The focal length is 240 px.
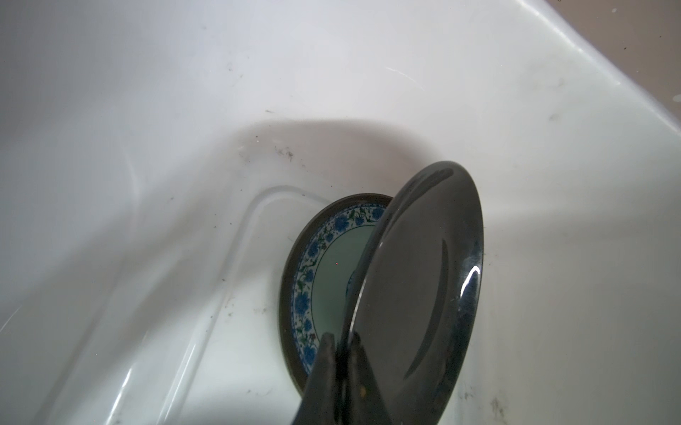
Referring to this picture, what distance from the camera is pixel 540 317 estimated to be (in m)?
0.191

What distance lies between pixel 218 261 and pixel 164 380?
0.061 meters

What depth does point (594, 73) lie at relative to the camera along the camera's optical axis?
0.354 ft

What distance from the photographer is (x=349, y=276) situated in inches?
7.11

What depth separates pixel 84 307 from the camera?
123mm

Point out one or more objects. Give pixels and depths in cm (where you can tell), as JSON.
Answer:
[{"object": "plastic bin", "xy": [184, 110]}, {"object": "black plate", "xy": [424, 287], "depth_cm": 14.5}]

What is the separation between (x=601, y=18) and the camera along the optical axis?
34.2 cm

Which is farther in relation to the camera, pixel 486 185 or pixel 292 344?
pixel 486 185

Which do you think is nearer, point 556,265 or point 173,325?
point 173,325

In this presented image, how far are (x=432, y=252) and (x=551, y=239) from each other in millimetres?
125

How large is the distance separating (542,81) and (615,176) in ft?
0.293

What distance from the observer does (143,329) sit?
0.398 ft

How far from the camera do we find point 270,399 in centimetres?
14.3

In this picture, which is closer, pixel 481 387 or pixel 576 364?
pixel 576 364

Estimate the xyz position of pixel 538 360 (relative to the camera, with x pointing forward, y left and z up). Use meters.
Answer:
(0.184, -0.154, -0.111)

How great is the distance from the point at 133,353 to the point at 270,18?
163 millimetres

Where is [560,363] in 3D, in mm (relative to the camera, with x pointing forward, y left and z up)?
(173, -161, -106)

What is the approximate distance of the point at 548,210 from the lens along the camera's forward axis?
18.5cm
